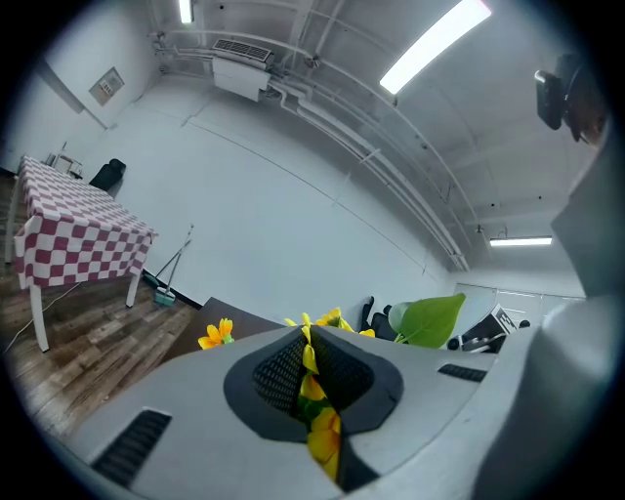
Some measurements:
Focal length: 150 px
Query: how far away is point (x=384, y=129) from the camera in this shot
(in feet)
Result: 5.3 feet
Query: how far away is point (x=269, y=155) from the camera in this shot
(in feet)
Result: 5.7 feet
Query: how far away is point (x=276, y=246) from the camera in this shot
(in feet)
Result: 5.8 feet
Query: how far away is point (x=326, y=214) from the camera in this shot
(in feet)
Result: 6.5 feet
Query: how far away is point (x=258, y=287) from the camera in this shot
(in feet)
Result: 5.6 feet
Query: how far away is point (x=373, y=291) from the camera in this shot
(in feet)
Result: 7.2 feet
